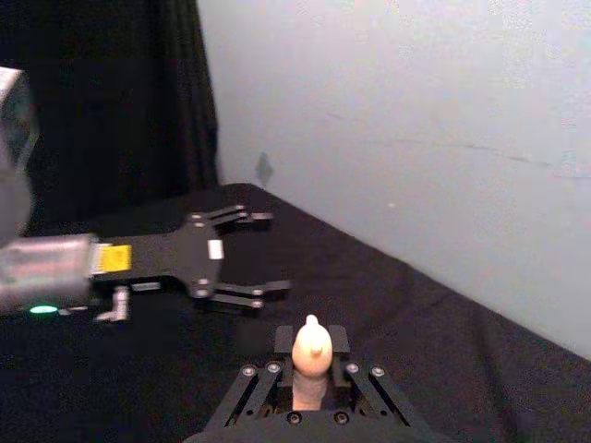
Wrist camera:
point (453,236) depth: 17.1 inches
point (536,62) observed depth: 12.4 inches
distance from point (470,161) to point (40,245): 16.0 inches
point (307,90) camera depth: 22.7 inches
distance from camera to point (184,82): 32.0 inches
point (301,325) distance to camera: 16.0 inches
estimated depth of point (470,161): 15.4 inches
